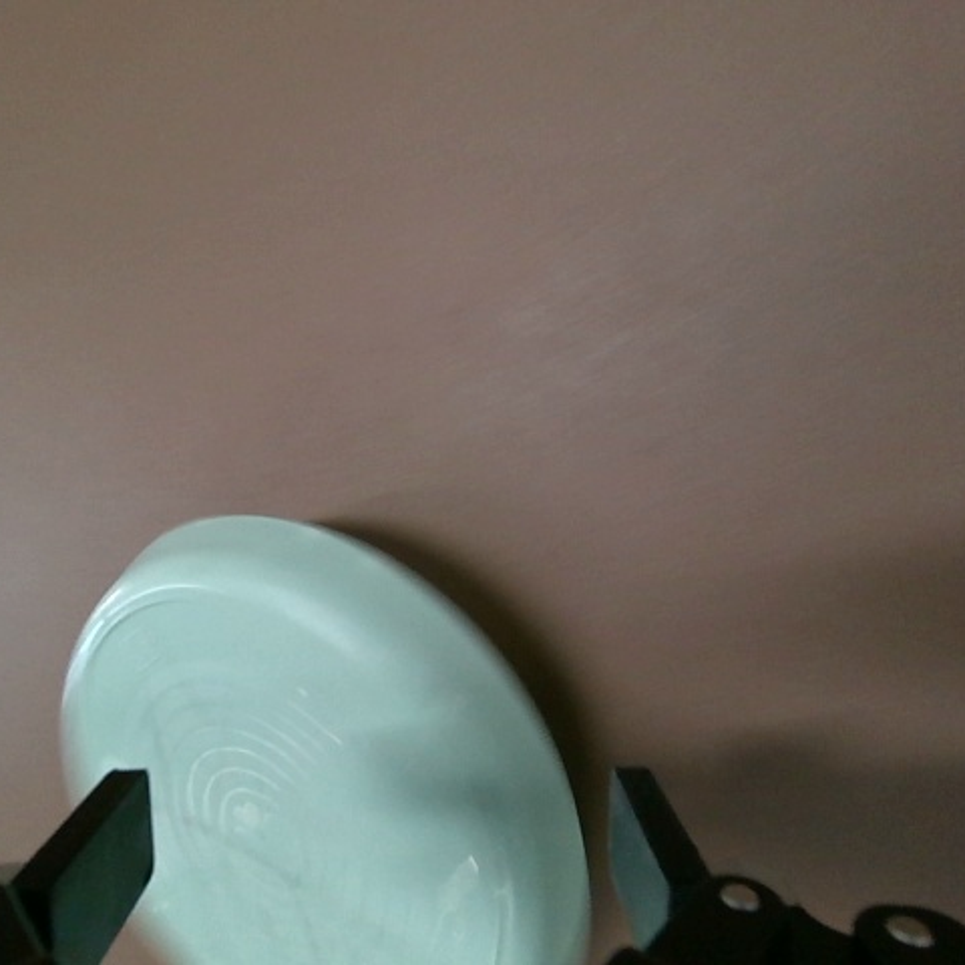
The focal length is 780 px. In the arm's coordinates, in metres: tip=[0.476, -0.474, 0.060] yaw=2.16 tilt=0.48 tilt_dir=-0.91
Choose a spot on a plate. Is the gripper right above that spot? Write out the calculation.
Plate: at (364, 805)
Spot straight below the gripper: (465, 713)
Offset right in the picture ≈ -0.031 m
Offset up in the picture ≈ -0.031 m
Picture right, in the arm's axes = (cos(yaw), sin(yaw)) = (cos(2.16), sin(2.16)) = (-0.556, 0.831)
Picture up, in the arm's axes = (-sin(yaw), cos(yaw)) = (-0.831, -0.556)
Move = offset right · picture right + offset up · picture up = -0.031 · (-0.556, 0.831) + (-0.031) · (-0.831, -0.556) = (0.043, -0.009) m
Target = tip + move = (0.476, -0.474) + (0.043, -0.009) = (0.519, -0.483) m
Distance to move = √(0.043² + (-0.009)²) = 0.044 m
Lined up (within 0.02 m)? 0.044 ≥ 0.02, so no
